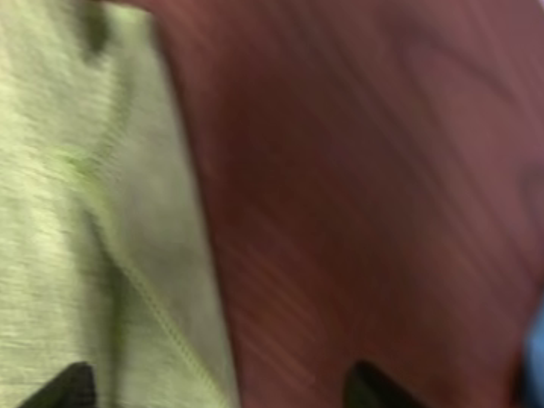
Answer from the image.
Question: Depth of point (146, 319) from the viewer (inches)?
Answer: 7.0 inches.

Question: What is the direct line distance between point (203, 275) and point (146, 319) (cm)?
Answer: 2.8 centimeters.

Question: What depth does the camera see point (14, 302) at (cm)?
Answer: 15.1 centimeters.

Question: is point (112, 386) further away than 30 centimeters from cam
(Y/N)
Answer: N.

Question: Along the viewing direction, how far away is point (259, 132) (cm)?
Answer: 20.6 centimeters.

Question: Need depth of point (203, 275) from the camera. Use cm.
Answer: 19.1 centimeters.

